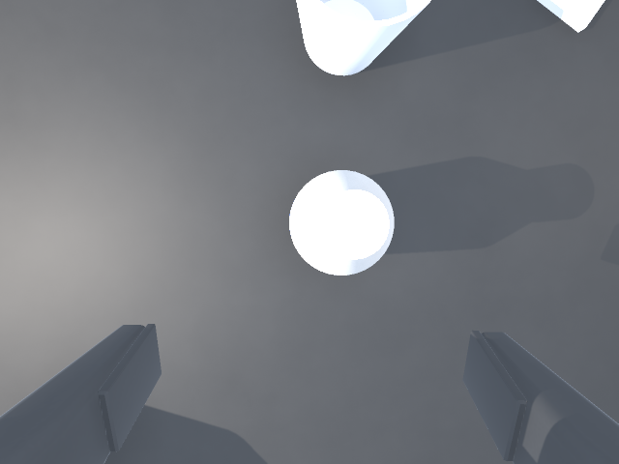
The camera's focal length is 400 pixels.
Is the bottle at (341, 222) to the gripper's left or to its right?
right

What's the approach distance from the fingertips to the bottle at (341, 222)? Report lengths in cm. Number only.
7.3

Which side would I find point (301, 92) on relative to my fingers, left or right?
left

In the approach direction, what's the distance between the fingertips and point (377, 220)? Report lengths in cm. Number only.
7.4

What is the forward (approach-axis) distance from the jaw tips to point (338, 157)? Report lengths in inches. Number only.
8.4

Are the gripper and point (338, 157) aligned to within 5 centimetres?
yep

